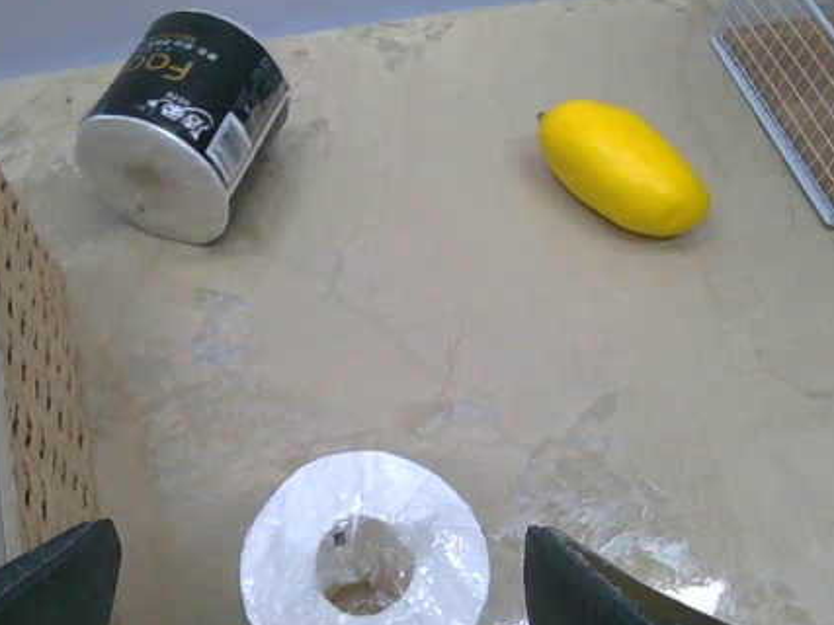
Looking at the yellow fruit at pixel [606, 153], how wide is it? Reply in plain English.
Answer:
The yellow fruit at pixel [606, 153] is approximately 0.060m in width.
What's the biggest dimension of the yellow fruit at pixel [606, 153]? Reply in plain English.
Answer:
From one end to the other, the yellow fruit at pixel [606, 153] is roughly 0.113m.
ok so the roll at pixel [362, 559] and the yellow fruit at pixel [606, 153], which one is further away from the camera in this shot
Reply in plain English.
Answer:
In terms of distance to the camera, between the roll at pixel [362, 559] and the yellow fruit at pixel [606, 153] the larger belongs to the yellow fruit.
